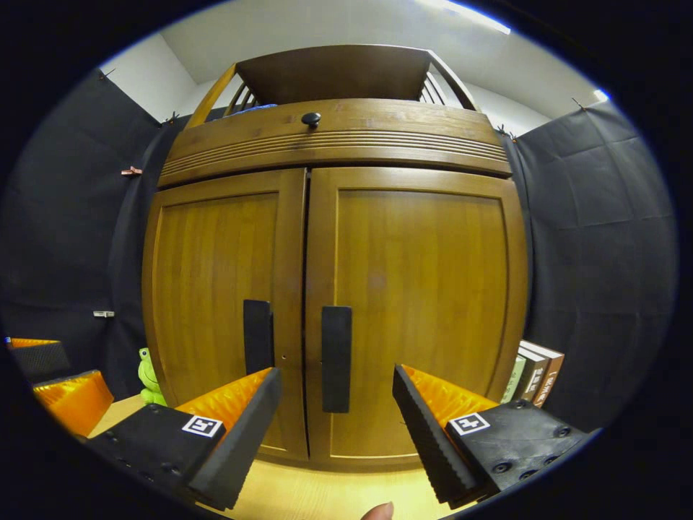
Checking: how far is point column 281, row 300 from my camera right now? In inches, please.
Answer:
Around 10.0 in.
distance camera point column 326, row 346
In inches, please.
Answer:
Around 8.4 in.
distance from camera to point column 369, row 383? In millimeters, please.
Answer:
The depth is 242 mm.
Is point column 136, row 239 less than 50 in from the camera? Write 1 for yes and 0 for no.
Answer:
1
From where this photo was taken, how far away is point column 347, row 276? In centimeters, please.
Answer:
The camera is 25.5 cm from point column 347, row 276.
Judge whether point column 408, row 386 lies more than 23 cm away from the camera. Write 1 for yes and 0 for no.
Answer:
0
